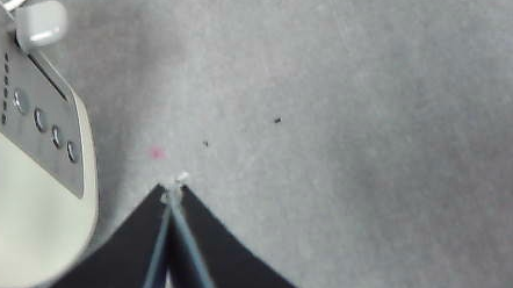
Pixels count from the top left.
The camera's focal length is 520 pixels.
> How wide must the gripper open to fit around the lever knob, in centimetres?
From the image, the width of the lever knob is estimated at 2.8 cm.
